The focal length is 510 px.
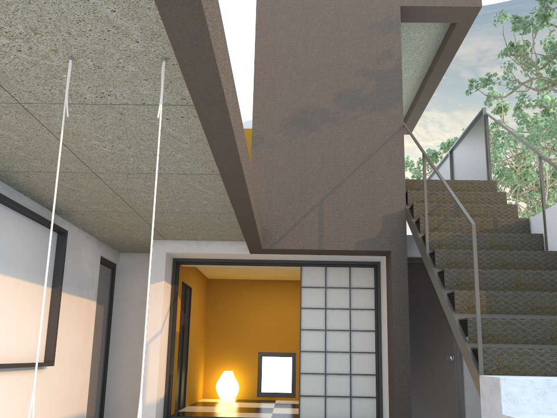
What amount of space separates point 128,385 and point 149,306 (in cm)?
130

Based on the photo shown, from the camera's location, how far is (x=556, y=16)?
6.01m

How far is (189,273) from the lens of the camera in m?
7.29

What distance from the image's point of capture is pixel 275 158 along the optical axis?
19.3 feet

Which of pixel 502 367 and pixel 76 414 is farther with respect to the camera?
pixel 76 414

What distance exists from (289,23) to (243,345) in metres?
5.19

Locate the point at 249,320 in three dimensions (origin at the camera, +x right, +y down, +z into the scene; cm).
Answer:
(-51, 195, 877)

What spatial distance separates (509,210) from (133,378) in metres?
4.88

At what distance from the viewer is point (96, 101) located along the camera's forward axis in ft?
8.95

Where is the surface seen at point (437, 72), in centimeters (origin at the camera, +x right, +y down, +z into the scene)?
(236, -203, 777)

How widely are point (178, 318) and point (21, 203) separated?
2821 mm

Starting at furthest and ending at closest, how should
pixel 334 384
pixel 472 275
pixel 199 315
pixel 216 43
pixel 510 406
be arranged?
pixel 199 315, pixel 334 384, pixel 472 275, pixel 510 406, pixel 216 43

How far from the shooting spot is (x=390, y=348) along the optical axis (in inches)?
213

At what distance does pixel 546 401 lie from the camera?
295 centimetres

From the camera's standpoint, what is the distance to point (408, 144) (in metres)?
18.8

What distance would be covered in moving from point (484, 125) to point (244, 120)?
15.5ft

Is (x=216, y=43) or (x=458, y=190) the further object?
(x=458, y=190)

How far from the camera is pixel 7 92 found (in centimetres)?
267

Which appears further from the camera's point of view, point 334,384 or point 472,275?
point 334,384

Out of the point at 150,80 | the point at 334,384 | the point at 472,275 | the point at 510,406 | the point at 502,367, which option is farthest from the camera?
the point at 334,384

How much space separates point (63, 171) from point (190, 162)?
39.6 inches

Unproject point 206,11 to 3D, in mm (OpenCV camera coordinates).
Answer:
(-250, -688, 1849)

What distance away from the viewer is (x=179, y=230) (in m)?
5.44
